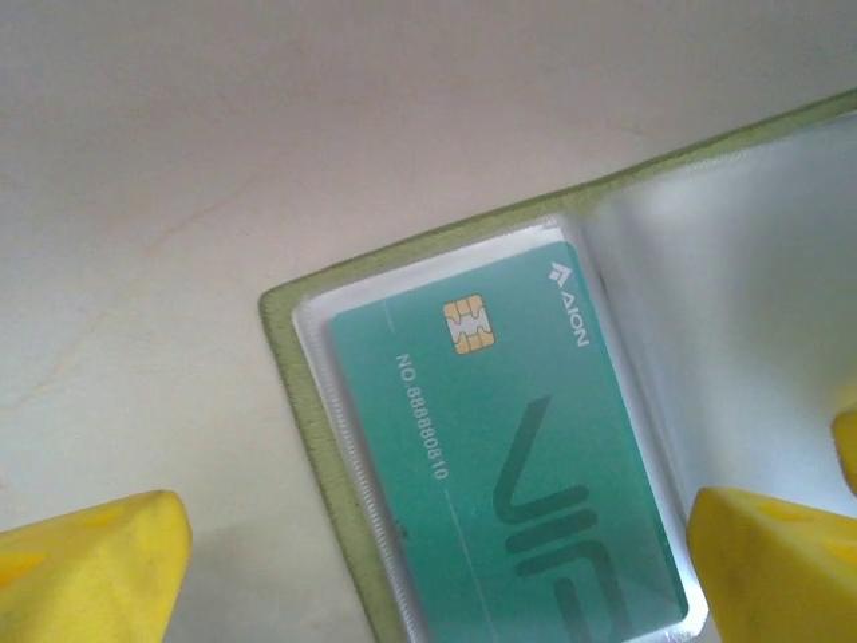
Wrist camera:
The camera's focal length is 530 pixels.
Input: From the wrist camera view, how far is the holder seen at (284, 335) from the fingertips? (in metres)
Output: About 0.054 metres.
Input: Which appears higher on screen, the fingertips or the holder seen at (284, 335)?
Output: The holder seen at (284, 335).
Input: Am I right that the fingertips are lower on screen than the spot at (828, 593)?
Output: No.
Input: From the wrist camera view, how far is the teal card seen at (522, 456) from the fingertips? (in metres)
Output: About 0.028 metres.
